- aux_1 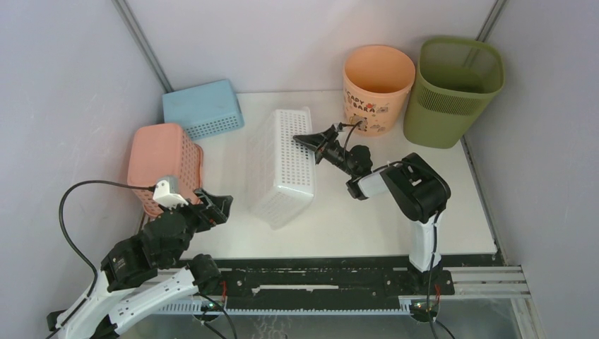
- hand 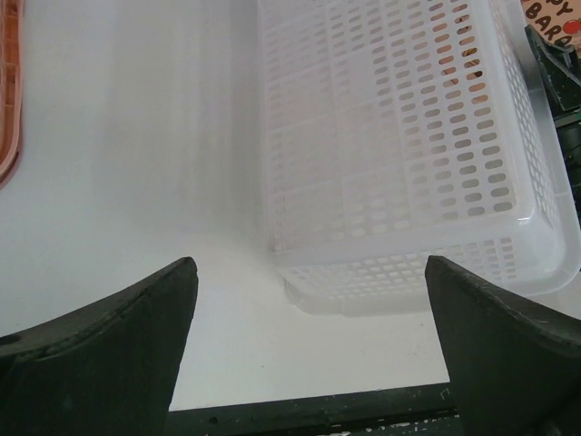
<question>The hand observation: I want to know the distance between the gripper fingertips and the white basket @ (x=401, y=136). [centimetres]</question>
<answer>15.7 cm</answer>
